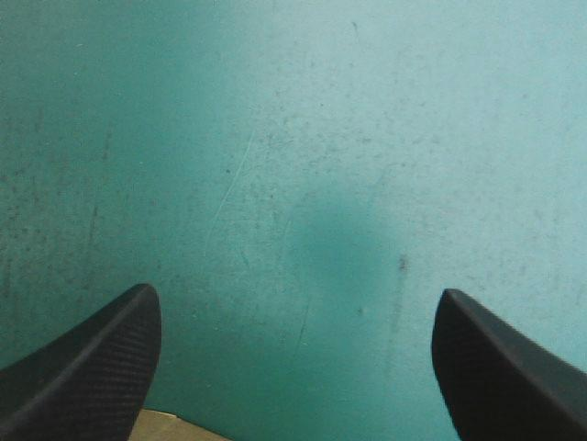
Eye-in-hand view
<question>How far away from the viewer does point 352,101 sit, in cm?</question>
<answer>27.4 centimetres</answer>
<question>How far into the scene is point 365,371, counting from the camera, in cm?</question>
<answer>27.3 centimetres</answer>
<question>Roughly how far is point 550,344 from point 536,415 in the actual scene, in cm?</question>
<answer>22.1 centimetres</answer>
